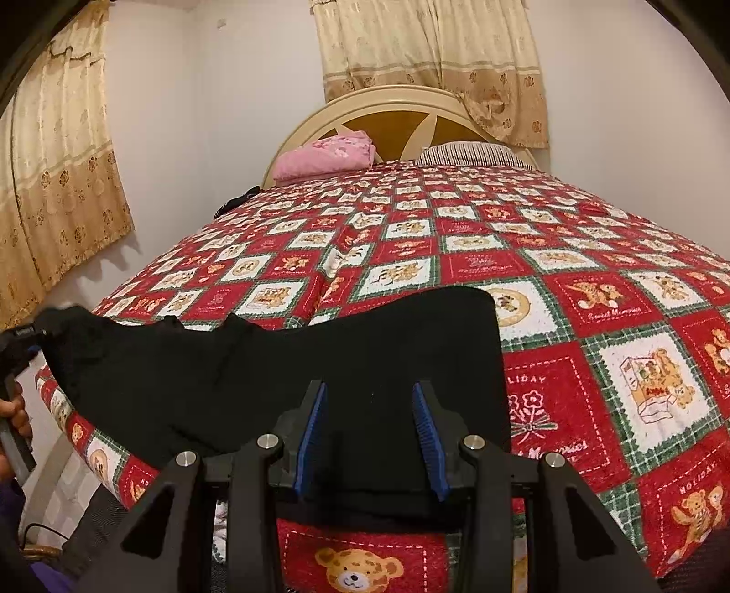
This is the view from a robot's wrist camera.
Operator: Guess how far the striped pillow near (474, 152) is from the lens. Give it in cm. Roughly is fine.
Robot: 124 centimetres.
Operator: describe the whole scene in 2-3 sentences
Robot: It's a bedroom with pale walls, patterned beige curtains and a bed with a rounded headboard. The bed has a red and white teddy bear cover, a pink item and a striped pillow near the headboard, and a black cloth spread at the near edge. A black gripper is in the foreground, and part of a hand with another dark device shows at the left edge.
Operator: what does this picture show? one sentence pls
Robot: A gripper with two fingers is in front of a bed where a black piece of fabric lies on a red patterned cover.
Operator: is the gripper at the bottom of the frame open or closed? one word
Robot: Open
